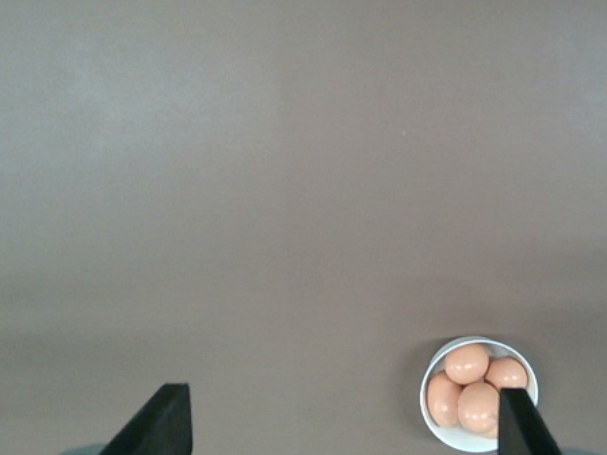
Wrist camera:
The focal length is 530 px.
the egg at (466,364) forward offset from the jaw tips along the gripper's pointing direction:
0.34 m
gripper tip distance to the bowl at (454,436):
0.41 m
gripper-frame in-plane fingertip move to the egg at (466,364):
0.09 m right, then 0.13 m down
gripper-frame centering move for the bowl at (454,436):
0.08 m right, then 0.21 m down
